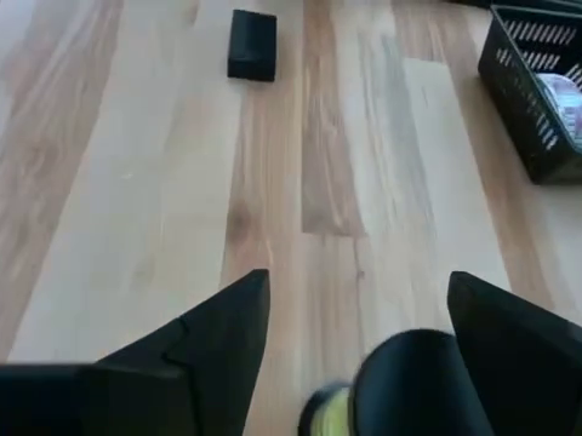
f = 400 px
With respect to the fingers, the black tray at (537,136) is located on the right.
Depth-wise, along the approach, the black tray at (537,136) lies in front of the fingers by 18.6cm.
